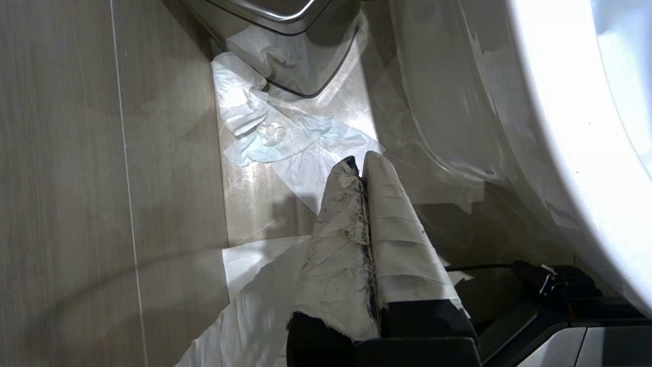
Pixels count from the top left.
### please estimate depth for the point at (1, 47)
(Unit: inches)
9.3 inches

### the depth at the point at (568, 183)? (Unit: inches)
8.5 inches

### Tell me the distance from the viewpoint to the point at (2, 296). (Unit: inches)
8.7 inches

### What's the depth to the point at (127, 251)? (Unit: inches)
13.8 inches

### is the point at (271, 70) closer than 50 inches to the camera
Answer yes or no.
yes

### what depth is the point at (48, 8) at
(Unit: inches)
11.0 inches

### camera to the point at (568, 311) distance pls
(Unit: inches)
16.2 inches

